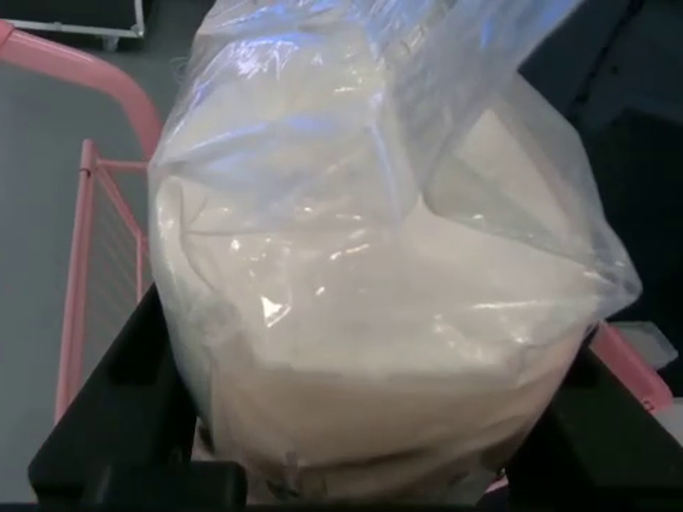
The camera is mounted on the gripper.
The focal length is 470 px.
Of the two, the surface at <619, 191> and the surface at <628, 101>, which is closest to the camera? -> The surface at <628, 101>
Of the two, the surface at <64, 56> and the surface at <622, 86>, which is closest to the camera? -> The surface at <64, 56>
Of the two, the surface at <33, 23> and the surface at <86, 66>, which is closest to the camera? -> The surface at <86, 66>
